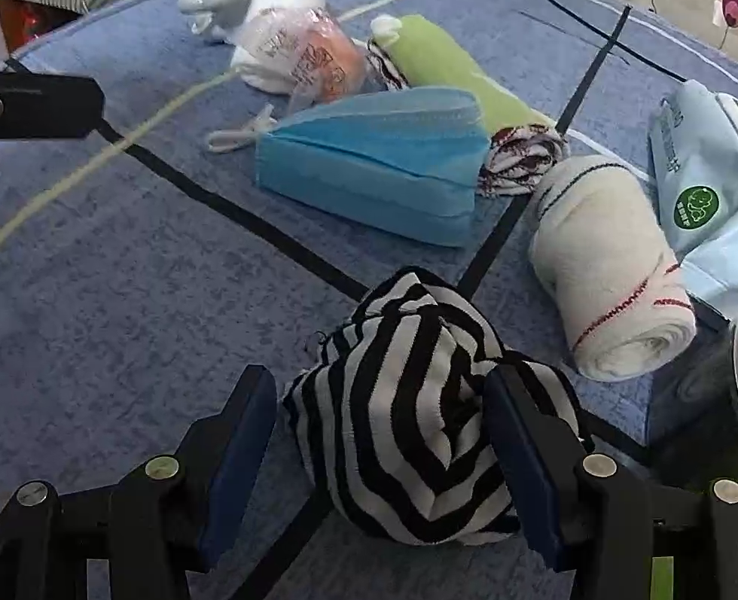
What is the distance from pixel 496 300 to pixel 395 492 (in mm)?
78

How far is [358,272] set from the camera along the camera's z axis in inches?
5.98

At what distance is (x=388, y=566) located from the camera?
98mm

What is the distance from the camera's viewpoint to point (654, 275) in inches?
4.30

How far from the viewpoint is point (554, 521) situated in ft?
0.22

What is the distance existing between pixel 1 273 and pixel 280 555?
0.13 metres

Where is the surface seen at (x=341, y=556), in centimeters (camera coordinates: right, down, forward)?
(-0.7, 6.2, 9.9)

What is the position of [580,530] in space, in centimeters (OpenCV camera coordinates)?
(3.4, 3.8, 6.3)

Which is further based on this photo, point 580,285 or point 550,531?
point 580,285

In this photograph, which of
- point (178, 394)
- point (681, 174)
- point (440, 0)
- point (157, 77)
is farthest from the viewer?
point (440, 0)

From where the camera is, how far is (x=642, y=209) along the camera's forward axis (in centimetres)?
12.5

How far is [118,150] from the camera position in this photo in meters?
0.17

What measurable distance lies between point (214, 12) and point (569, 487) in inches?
10.16

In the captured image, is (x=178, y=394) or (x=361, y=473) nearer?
(x=361, y=473)

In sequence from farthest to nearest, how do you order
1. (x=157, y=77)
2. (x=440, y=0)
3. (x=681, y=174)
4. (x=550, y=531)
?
(x=440, y=0) → (x=157, y=77) → (x=681, y=174) → (x=550, y=531)

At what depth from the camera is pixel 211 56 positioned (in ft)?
0.71

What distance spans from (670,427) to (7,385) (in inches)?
8.04

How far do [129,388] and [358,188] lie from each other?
96 millimetres

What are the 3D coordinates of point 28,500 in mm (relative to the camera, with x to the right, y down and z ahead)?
(-60, 37, 60)

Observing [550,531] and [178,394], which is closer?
[550,531]

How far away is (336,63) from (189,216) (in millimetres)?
87

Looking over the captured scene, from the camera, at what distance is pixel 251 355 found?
0.13m

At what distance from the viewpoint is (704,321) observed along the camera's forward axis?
132 millimetres
